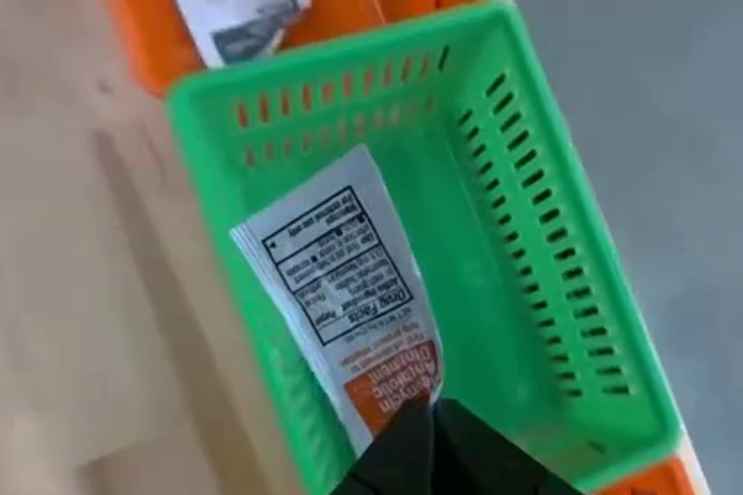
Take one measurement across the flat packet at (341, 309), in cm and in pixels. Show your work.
True span ~ 2.6 cm
Edges: (294, 337), (417, 267)
Span in the image = sqrt((417 - 294)**2 + (337 - 267)**2) = 142 px
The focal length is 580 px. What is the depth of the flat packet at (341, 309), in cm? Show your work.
Distance from the camera = focal length * true span / span in the image = 580 * 2.6 / 142 = 10.6 cm
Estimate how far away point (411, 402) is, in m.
0.103
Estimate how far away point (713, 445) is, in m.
1.201
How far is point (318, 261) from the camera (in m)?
0.108
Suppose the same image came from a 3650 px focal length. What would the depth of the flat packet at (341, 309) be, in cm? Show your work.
Distance from the camera = focal length * true span / span in the image = 3650 * 2.6 / 142 = 66.8 cm
